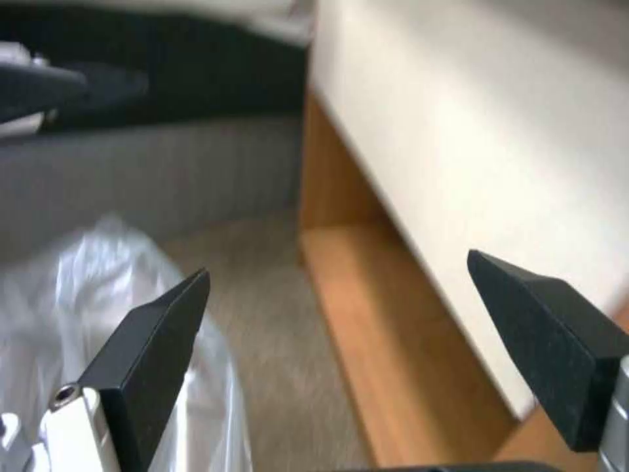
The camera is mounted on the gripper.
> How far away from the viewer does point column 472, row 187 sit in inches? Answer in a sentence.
From where the picture was taken, point column 472, row 187 is about 7.5 inches away.
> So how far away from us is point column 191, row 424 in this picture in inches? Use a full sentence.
The distance from the camera to point column 191, row 424 comes out to 16.2 inches.
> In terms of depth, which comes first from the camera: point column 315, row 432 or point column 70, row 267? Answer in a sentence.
Of point column 315, row 432 and point column 70, row 267, the camera is closer to point column 315, row 432.
